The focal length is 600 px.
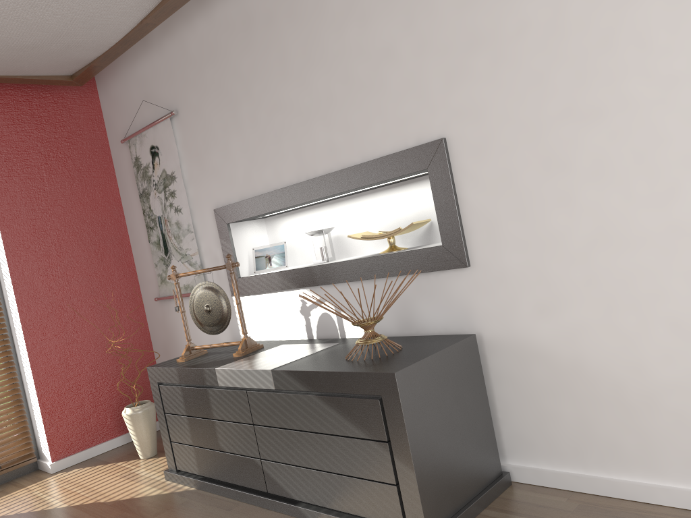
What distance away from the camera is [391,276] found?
2.62 metres

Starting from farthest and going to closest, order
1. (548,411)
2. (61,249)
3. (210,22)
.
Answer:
1. (61,249)
2. (210,22)
3. (548,411)

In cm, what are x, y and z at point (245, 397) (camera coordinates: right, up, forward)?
(-43, -59, 255)

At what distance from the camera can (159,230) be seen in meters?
3.87

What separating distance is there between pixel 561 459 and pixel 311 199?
1545mm

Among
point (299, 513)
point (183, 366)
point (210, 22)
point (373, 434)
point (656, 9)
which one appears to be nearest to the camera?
point (656, 9)

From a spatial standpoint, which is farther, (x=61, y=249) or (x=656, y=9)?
(x=61, y=249)

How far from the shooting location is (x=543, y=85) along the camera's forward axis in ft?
6.64

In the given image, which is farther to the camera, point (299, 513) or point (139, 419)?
point (139, 419)

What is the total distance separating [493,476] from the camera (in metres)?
2.27

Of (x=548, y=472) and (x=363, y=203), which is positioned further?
(x=363, y=203)

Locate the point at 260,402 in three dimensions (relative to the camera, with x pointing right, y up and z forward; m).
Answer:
(-0.35, -0.60, 2.48)

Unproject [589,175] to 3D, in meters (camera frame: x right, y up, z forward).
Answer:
(0.80, 0.27, 1.97)

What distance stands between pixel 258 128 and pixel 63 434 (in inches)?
90.8

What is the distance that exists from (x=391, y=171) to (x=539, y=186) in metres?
0.64

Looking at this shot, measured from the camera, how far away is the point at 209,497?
280cm

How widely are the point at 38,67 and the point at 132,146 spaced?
0.71 meters

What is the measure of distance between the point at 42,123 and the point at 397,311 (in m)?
2.75

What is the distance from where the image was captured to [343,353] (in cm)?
245

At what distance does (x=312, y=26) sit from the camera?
270 cm

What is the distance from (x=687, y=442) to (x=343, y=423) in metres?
1.12

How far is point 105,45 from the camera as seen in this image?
130 inches

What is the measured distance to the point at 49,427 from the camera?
12.1 ft
